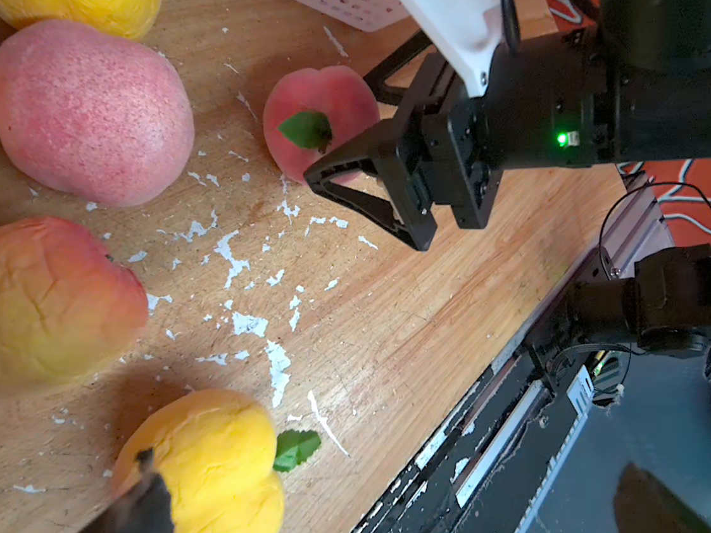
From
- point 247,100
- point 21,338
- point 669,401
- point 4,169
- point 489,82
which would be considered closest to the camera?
point 21,338

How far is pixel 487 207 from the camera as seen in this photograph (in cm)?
21.4

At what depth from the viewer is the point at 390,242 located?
0.341 metres

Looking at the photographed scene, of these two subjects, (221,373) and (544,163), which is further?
(221,373)

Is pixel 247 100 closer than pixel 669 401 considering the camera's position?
Yes

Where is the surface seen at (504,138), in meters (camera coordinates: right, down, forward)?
(0.070, -0.056, 0.193)

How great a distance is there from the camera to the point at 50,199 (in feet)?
0.751

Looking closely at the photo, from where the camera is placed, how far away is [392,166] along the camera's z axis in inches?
7.57

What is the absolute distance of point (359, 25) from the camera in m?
0.343

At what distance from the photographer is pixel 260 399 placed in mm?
269

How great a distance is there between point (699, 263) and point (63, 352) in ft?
1.545

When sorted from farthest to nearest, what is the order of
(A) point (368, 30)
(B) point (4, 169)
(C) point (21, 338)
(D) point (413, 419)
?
(A) point (368, 30), (D) point (413, 419), (B) point (4, 169), (C) point (21, 338)

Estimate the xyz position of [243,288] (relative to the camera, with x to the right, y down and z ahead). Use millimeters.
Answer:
(-70, 12, 274)

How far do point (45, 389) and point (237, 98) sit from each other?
0.195 meters

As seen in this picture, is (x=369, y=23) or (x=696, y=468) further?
(x=696, y=468)

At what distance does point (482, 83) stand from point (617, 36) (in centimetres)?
5.5

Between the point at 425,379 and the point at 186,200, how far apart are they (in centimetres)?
21.3

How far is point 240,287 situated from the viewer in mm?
273

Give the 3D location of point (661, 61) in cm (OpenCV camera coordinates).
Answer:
(10.5, -6.6, 13.8)

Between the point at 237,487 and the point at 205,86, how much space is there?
22.5 centimetres

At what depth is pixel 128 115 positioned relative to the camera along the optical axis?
7.40 inches

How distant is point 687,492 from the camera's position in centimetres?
53.3

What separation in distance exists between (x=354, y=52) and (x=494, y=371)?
290 millimetres
